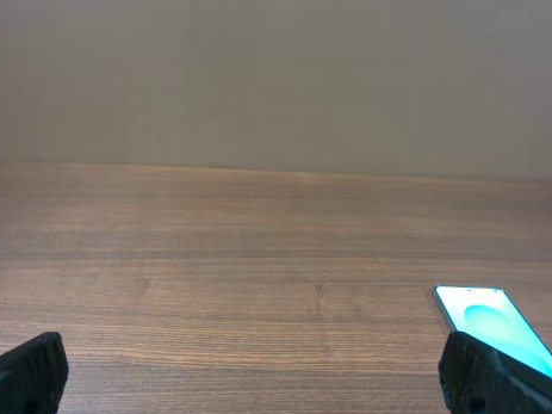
Tell the distance of the fingers tips to the phone. (in inches) Digits only.
13.1
